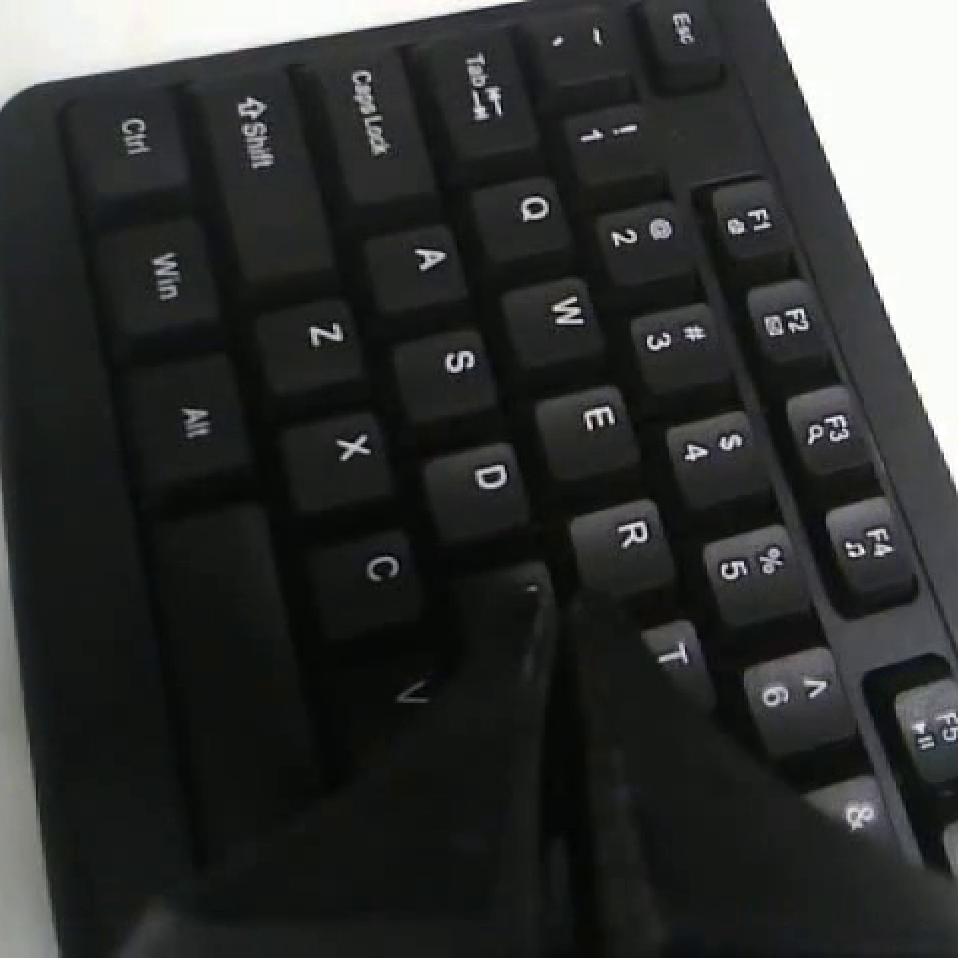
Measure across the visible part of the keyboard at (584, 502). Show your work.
Actual size ≈ 14.6 cm
Endpoints: (10, 557), (945, 468)
Size in the image = √((945 − 10)² + (557 − 468)²) = 939 px
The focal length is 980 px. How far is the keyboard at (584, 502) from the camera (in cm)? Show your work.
Distance = focal length × actual size / size in the image = 980 × 14.6 / 939 = 15.2 cm
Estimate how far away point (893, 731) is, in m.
0.146
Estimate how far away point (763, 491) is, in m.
0.155
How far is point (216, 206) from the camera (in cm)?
15.8
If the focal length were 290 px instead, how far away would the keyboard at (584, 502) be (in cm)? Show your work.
Distance = focal length × actual size / size in the image = 290 × 14.6 / 939 = 4.5 cm
